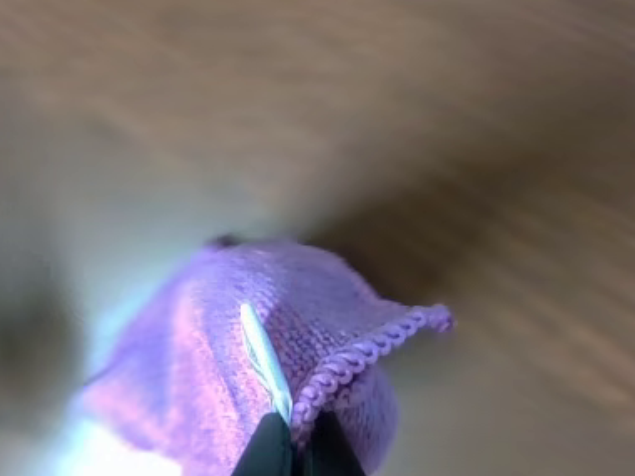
Q: the depth at the spot at pixel <66, 259>?
A: It's about 32.0 centimeters away.
Q: What's the camera's distance to the spot at pixel <177, 117>?
A: Around 30.8 centimeters.
Q: I want to know how far the spot at pixel <106, 79> is from the camera.
A: 31.5 centimeters or so.
Q: Tell me the distance from the viewpoint to the spot at pixel <248, 30>.
A: I'd say 30.0 centimeters.
Q: Give me the range from the camera to the spot at pixel <258, 89>.
A: Its depth is about 30.0 centimeters.
Q: What's the depth to the spot at pixel <388, 465>?
A: Around 29.0 centimeters.
Q: Estimate the distance between the camera and the spot at pixel <356, 201>.
A: Estimated at 29.2 centimeters.
